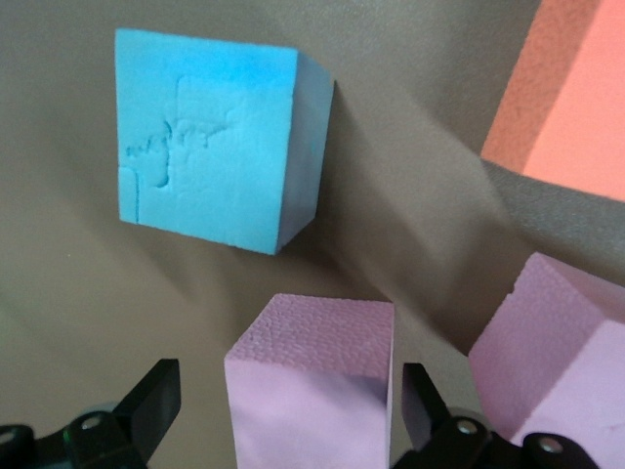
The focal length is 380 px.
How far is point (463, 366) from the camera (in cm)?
18.0
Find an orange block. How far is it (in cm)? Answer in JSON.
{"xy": [557, 132], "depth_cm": 9.3}
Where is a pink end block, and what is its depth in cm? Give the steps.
Position in the image: (309, 366)
Endpoints: (227, 381), (390, 381)
Size in the image = 390 − 227 = 163 px
Real size ≈ 5.8 cm
Distance from the camera = focal length × real size ÷ size in the image = 380 × 5.8 ÷ 163 = 13.5 cm
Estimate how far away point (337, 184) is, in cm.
17.0
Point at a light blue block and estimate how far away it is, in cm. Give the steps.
Position in the image: (222, 121)
Endpoints: (203, 238), (226, 42)
Size in the image = √((226 − 203)² + (238 − 42)²) = 197 px
Real size ≈ 6.0 cm
Distance from the camera = focal length × real size ÷ size in the image = 380 × 6.0 ÷ 197 = 11.6 cm
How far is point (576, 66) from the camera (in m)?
0.089
